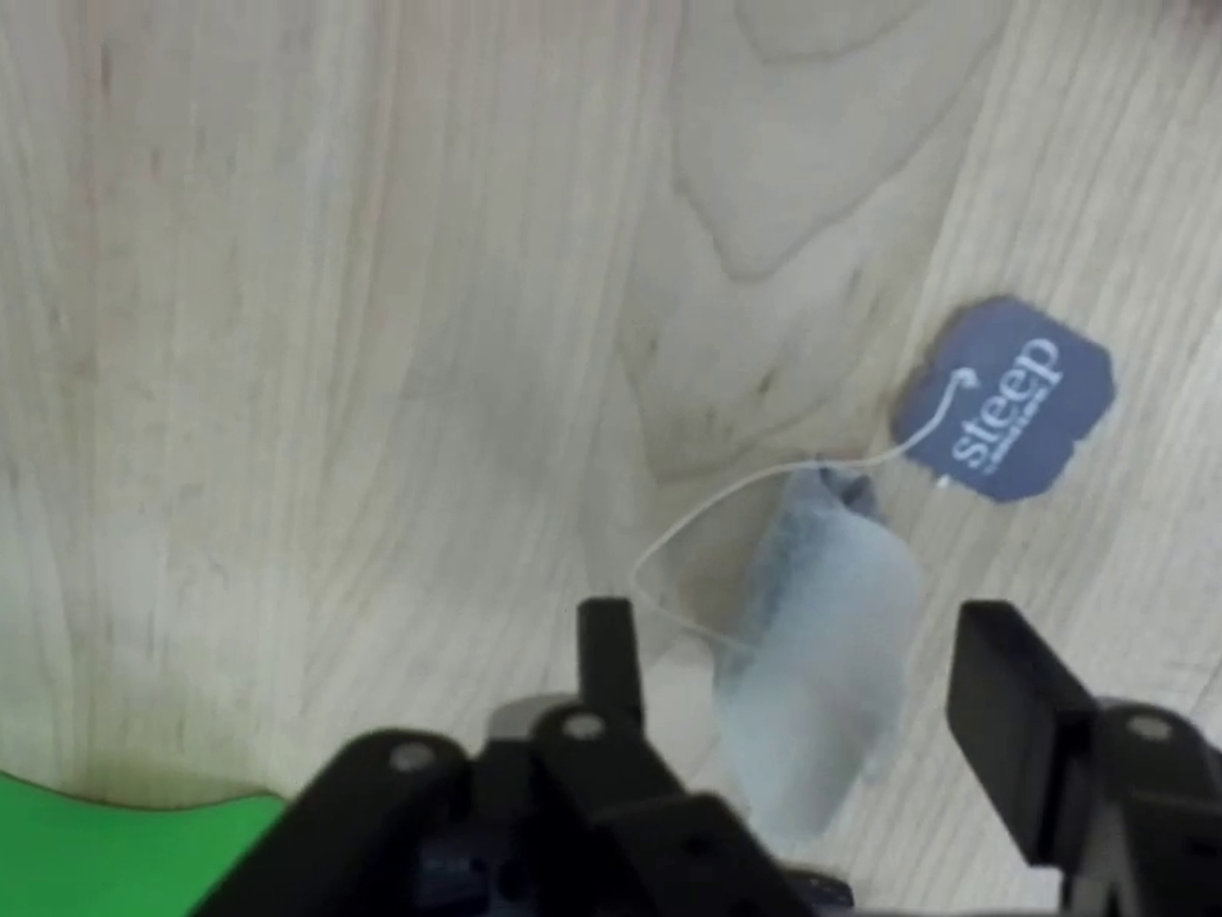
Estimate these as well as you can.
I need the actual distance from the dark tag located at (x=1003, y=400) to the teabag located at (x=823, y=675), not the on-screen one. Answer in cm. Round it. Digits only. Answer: 5
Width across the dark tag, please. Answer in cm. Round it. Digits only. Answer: 3
